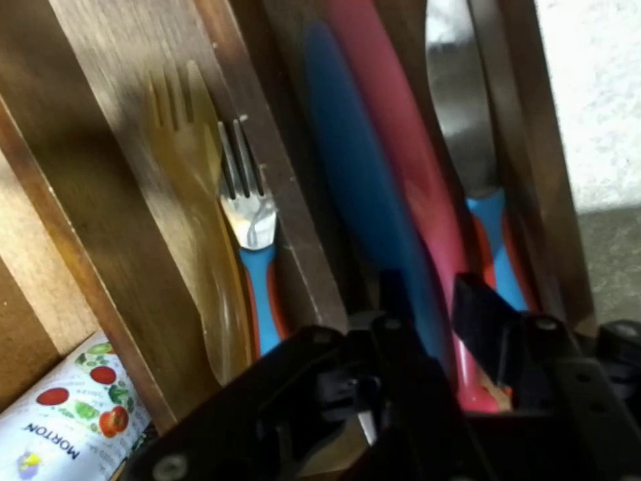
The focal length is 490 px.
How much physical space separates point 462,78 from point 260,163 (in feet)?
0.228

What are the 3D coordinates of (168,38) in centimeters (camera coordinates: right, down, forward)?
(-5.2, -6.9, 17.2)

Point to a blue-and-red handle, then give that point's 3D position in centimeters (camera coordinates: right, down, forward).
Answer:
(493, 230), at (5.9, -0.4, 16.4)

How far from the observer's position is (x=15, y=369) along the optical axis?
0.203 metres

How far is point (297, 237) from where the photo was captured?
0.485 ft

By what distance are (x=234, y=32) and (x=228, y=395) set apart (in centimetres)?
8.9

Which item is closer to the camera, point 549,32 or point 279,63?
point 279,63

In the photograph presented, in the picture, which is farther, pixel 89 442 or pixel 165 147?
pixel 165 147

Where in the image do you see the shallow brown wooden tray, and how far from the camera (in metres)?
[547, 174], 0.129 metres

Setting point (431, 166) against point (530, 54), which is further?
point (431, 166)

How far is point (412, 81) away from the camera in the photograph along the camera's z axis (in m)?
0.158

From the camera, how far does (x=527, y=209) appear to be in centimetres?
14.4

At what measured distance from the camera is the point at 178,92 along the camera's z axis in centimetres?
17.6

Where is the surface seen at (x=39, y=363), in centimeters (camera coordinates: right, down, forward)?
(-11.8, 5.2, 21.4)

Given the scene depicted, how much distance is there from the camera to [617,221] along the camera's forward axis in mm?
800

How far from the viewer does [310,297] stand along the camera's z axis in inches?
6.08

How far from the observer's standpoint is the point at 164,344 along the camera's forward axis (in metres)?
0.181

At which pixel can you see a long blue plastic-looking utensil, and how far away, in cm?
(354, 153), 15.3 cm

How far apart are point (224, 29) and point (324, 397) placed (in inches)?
3.79

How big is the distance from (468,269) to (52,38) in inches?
6.29
